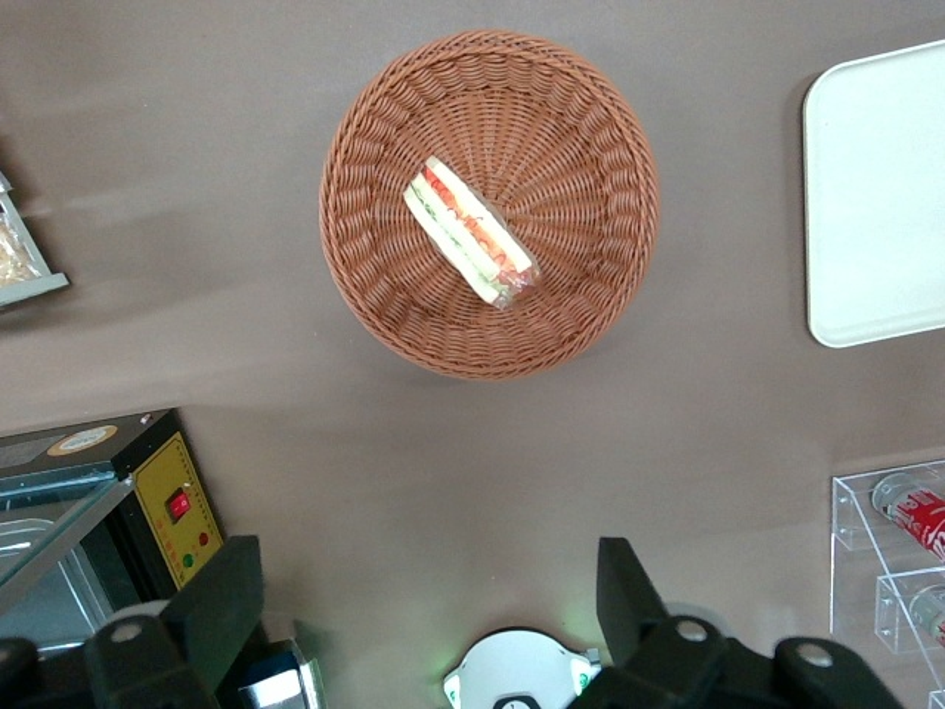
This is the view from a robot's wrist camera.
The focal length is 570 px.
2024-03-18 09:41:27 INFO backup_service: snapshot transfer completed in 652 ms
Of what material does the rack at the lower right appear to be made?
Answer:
Clear plastic
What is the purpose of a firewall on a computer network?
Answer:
A firewall monitors network traffic and blocks connections that its security rules do not permit.
What is the projected distance from the fingertips to the round reddish-brown basket located at 591,294 along the approach direction? Round it.
Answer:
0.39 metres
What's the along-axis gap between the gripper tips and the sandwich located at 468,234? Round it.
Answer:
0.31 metres
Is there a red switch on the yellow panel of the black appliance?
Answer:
Yes, there is.
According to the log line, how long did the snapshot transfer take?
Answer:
The snapshot transfer took 652 ms.
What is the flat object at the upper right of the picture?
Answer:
It is a white rectangular tray with rounded corners.
